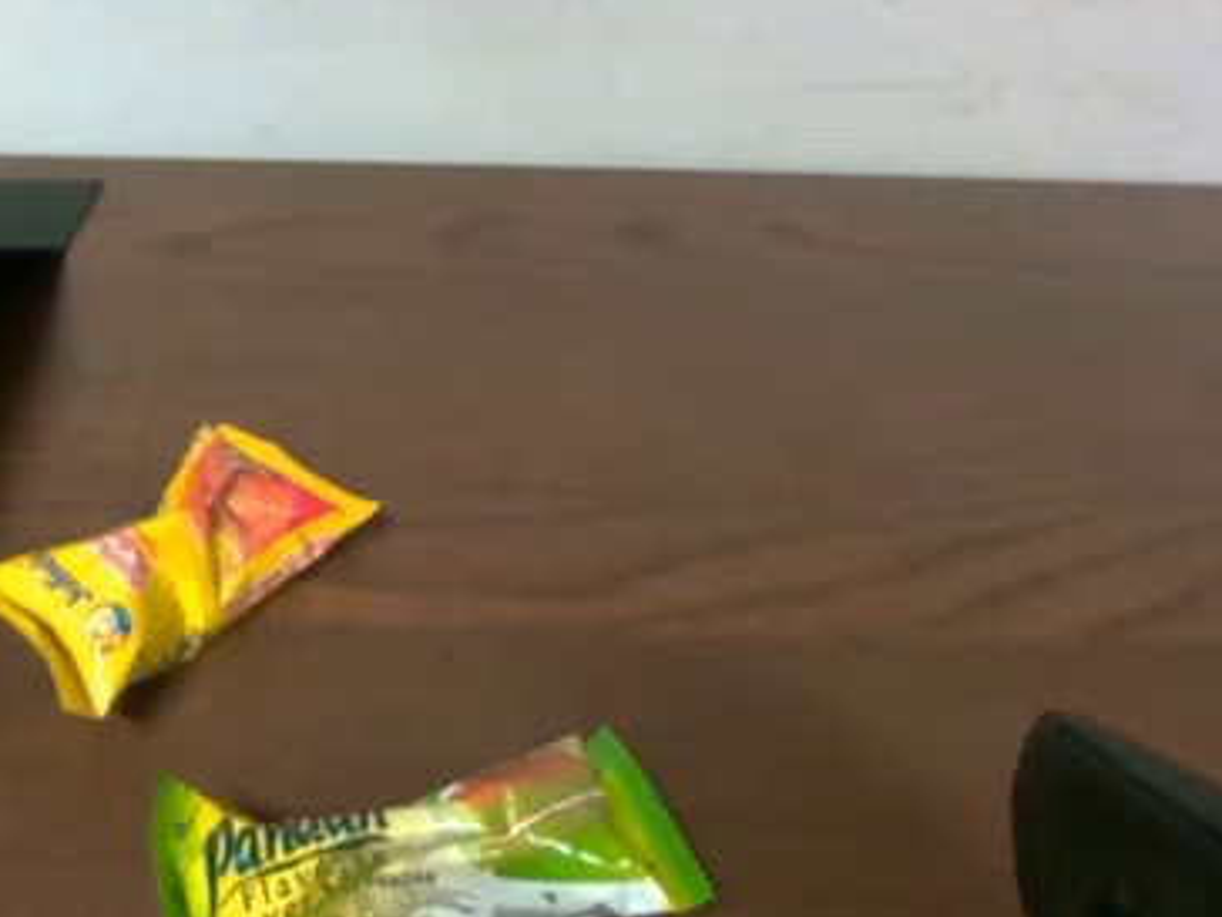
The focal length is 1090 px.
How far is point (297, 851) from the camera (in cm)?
23.1
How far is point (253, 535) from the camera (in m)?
0.328
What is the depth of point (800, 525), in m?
0.368
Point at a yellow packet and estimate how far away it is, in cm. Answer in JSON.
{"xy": [119, 602], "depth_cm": 28.8}
